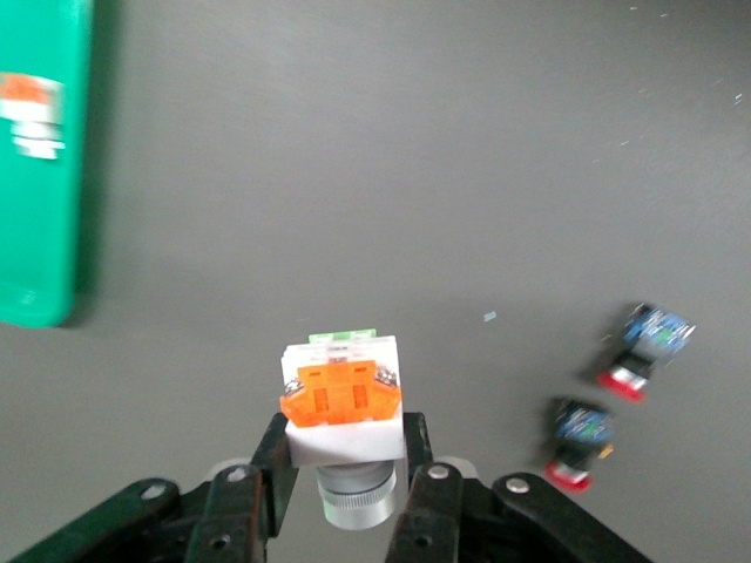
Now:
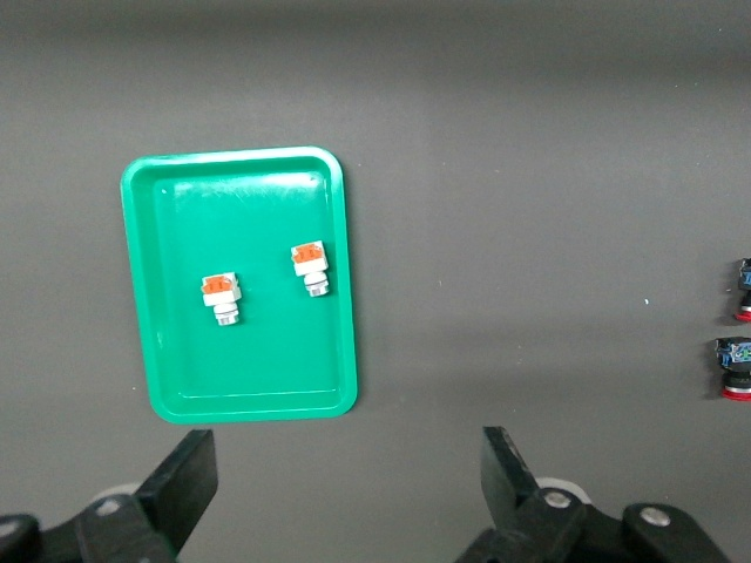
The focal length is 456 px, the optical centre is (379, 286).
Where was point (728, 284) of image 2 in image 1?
[608, 330]
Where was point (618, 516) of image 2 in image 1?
on the gripper
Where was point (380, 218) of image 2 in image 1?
[154, 77]
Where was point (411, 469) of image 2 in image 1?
[134, 424]
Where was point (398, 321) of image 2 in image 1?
[151, 232]
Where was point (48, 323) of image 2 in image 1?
out of view
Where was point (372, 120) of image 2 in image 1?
out of view
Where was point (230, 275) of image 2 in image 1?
out of view
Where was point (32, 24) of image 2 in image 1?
out of view
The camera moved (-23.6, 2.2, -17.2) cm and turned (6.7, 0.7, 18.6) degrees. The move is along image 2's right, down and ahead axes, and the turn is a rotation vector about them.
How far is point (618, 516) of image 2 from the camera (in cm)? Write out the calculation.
In image 1: it moves with the camera, so can't triangulate
Estimated depth ≈ 61.9 cm
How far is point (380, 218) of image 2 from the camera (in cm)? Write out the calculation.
In image 1: (154, 77)
Lens distortion: small
Without the rotation = (154, 77) rotated by (-6.7, -0.7, -18.6) degrees = (110, 216)
Parallax in x = 110 − 380 = -270 px
Pixels from centre = 110 − 379 = -269 px
Depth = (focal length × move right − pixels from centre × move ahead) ÷ parallax = (456 × (-23.6) − (-269) × (-17.2)) ÷ (-270) = (-10761.6 − 4626.8) ÷ (-270) = -15388.4 ÷ (-270) = 57.0 cm
